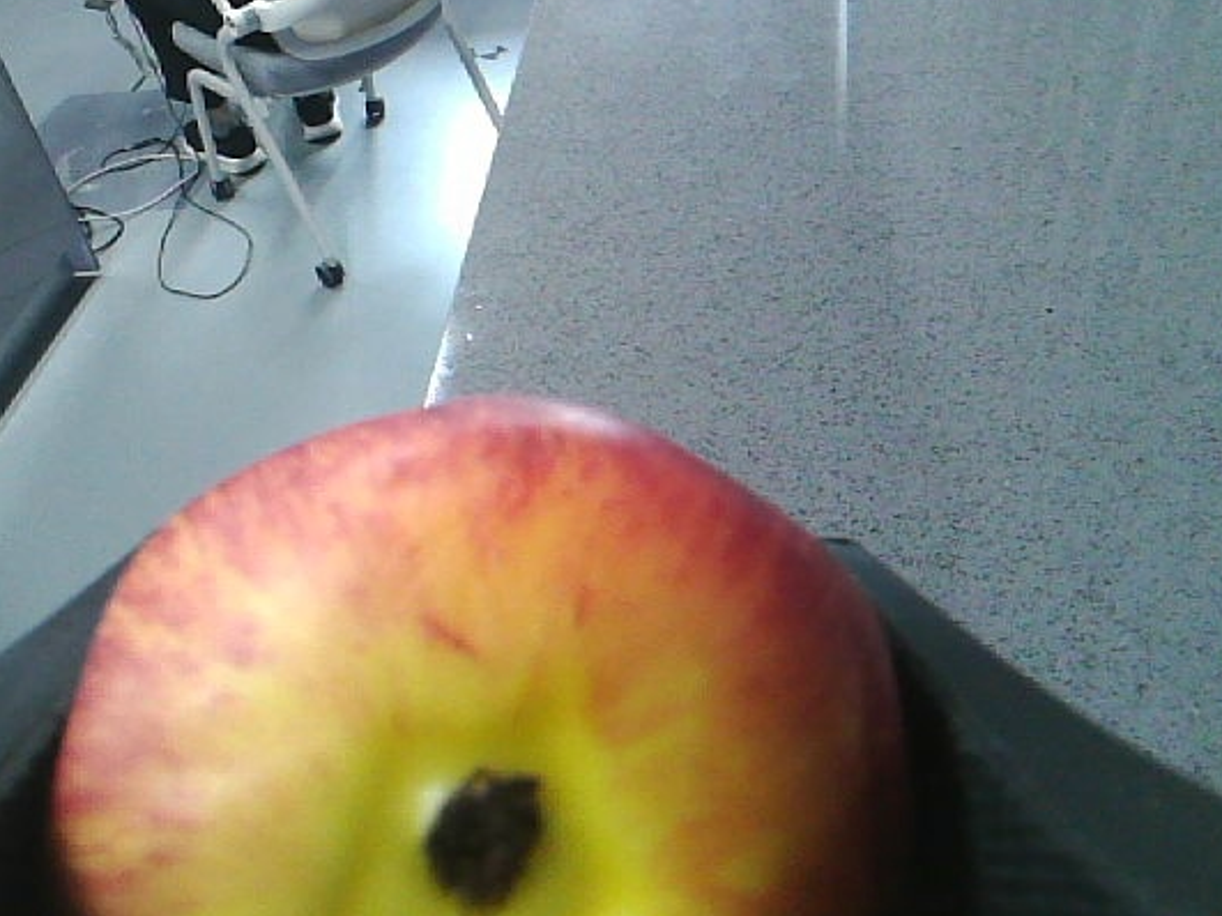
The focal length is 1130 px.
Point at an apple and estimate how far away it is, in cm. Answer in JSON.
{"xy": [477, 657], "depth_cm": 7.7}
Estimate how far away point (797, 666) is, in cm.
8.1
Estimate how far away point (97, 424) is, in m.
2.095
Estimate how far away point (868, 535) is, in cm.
57.3
